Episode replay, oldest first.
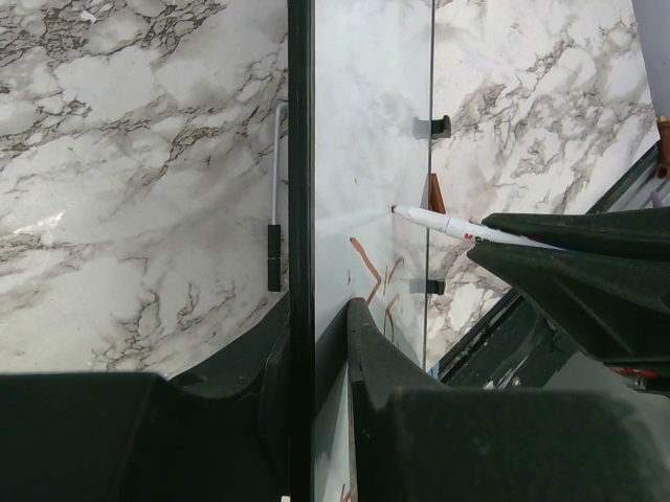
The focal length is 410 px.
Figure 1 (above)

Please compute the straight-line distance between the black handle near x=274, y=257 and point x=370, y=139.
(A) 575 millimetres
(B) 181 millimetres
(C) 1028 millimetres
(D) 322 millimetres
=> B
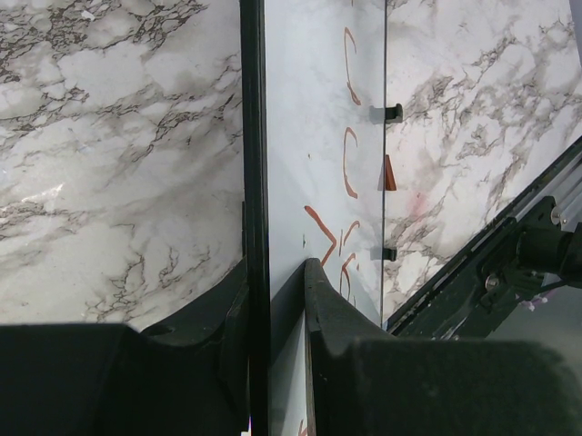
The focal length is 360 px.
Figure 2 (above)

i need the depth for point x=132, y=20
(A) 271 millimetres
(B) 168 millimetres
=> A
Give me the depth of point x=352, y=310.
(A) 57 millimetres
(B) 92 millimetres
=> B
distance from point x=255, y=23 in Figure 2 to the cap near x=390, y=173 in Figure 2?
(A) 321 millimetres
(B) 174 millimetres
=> A
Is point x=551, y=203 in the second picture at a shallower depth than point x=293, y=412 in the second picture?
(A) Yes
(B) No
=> B
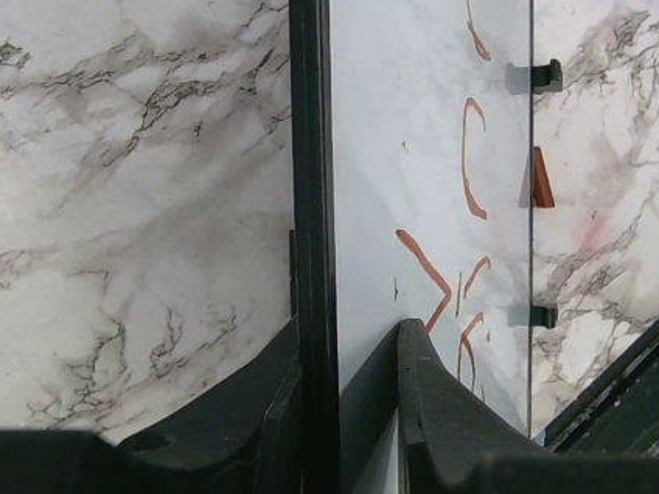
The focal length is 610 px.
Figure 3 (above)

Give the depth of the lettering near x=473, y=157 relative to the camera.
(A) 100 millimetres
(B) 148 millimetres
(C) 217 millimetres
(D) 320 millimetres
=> C
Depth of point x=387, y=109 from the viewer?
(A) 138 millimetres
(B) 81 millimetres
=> A
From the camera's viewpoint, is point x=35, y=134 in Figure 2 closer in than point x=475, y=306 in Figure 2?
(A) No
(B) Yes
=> B
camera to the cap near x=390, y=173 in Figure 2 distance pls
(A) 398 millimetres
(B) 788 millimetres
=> A
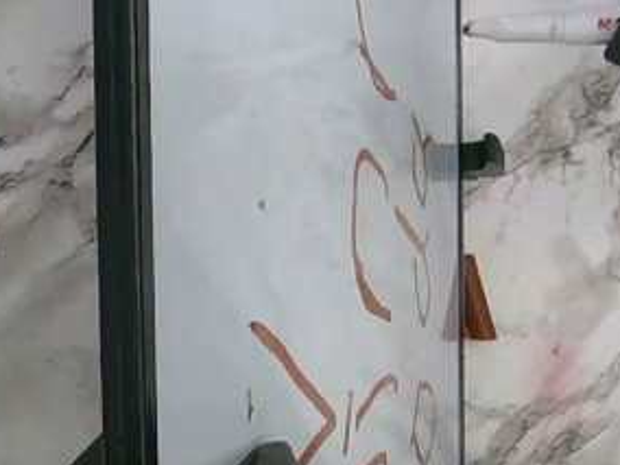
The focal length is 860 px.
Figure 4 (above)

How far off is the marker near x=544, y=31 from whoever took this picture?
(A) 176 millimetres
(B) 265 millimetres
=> B
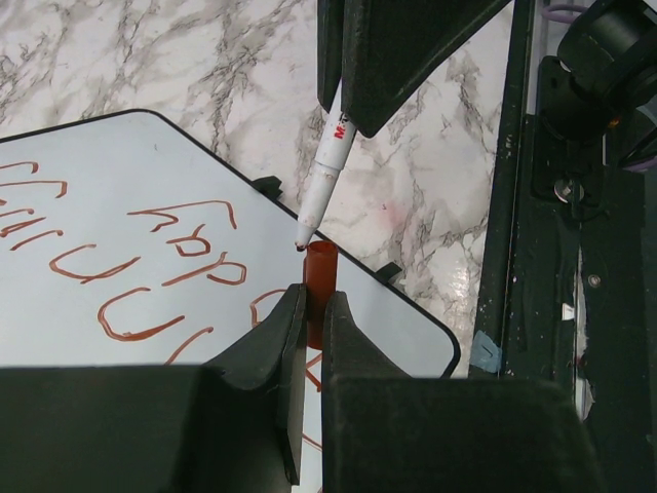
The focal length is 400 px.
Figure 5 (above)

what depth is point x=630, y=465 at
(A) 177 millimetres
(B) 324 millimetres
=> B
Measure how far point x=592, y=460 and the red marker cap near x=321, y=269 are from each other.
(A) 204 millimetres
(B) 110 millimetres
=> B
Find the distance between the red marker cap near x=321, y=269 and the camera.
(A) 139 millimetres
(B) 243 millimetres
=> A
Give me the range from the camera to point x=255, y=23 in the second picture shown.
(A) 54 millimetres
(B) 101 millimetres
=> B
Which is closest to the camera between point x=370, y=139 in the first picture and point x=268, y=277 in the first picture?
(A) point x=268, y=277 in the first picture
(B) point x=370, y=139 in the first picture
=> B
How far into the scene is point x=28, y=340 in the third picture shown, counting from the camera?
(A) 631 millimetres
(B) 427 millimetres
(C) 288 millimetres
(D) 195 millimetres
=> C
